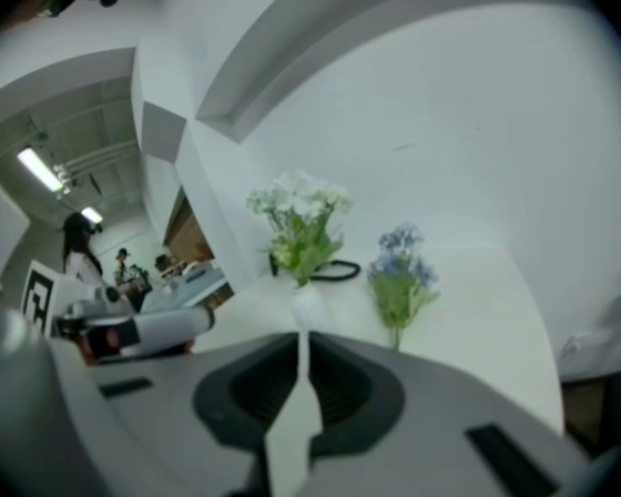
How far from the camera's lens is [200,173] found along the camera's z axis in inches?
22.34

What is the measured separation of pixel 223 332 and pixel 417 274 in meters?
0.471

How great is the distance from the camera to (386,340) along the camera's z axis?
24.1cm

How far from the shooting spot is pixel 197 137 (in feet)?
1.648

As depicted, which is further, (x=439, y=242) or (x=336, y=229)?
(x=336, y=229)

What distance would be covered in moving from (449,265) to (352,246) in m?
0.292

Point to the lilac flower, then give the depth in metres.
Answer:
[399,265], 0.261 metres

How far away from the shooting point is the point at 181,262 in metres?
3.226

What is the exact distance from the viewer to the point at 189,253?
240.1cm

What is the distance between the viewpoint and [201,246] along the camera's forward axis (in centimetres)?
104.7

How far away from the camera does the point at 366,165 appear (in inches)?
16.29

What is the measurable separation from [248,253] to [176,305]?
60.7 cm

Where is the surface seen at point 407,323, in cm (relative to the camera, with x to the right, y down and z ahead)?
(14.4, 10.9, 21.7)

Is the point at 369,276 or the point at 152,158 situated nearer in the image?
the point at 369,276

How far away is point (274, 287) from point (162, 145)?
0.906m

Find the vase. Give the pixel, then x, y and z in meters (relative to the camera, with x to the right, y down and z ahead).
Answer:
[303, 303], at (-0.010, 0.081, 0.238)

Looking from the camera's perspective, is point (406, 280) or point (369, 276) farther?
point (369, 276)

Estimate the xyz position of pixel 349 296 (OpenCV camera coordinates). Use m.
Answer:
(0.093, 0.112, 0.378)

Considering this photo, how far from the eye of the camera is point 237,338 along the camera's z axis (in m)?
0.353
